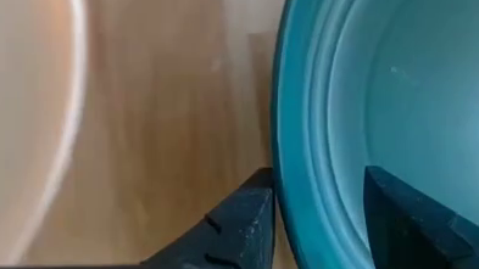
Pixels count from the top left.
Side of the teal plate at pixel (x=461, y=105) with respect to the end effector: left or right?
Right
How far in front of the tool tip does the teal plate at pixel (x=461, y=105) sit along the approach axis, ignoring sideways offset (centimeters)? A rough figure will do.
About 3 cm
